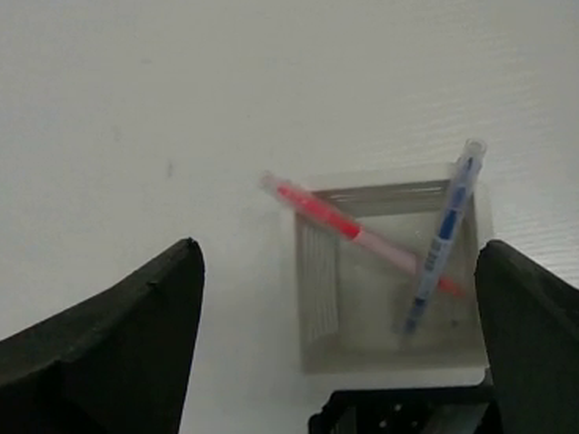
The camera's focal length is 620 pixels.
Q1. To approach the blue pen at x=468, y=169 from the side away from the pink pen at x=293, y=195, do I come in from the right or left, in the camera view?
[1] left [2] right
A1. 2

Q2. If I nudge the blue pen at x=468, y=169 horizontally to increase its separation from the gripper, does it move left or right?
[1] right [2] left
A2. 1

